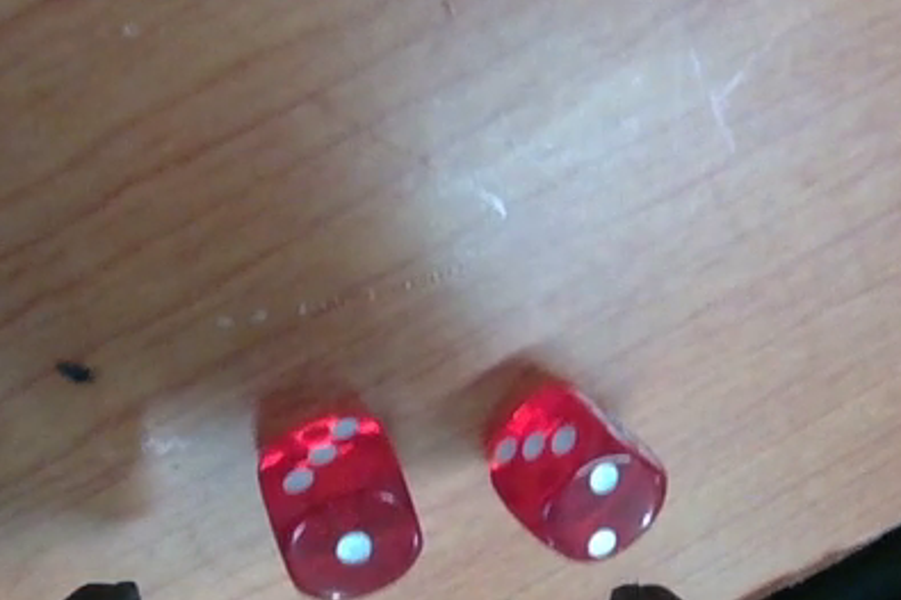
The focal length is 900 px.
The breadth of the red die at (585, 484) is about twenty-two millimetres.
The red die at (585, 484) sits one hundred three millimetres from the camera.
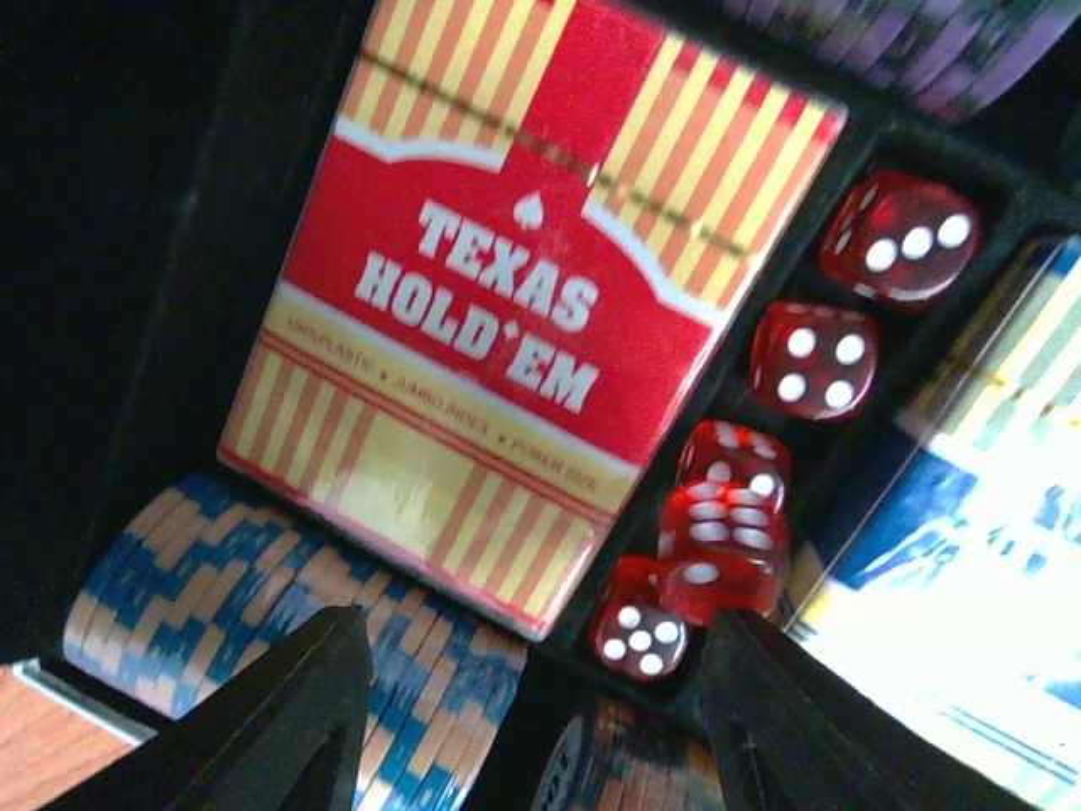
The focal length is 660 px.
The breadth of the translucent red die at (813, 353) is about eighteen millimetres.
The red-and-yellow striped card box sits ninety-three millimetres from the camera.
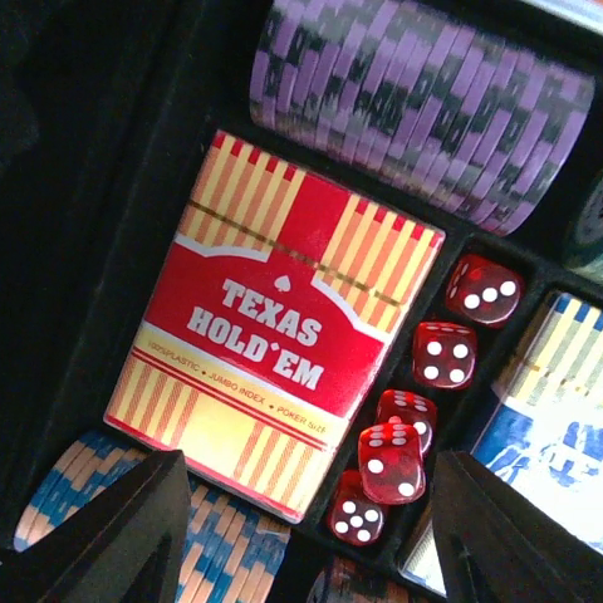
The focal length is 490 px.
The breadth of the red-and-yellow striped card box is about sixty-four millimetres.
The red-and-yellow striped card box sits one hundred thirty millimetres from the camera.
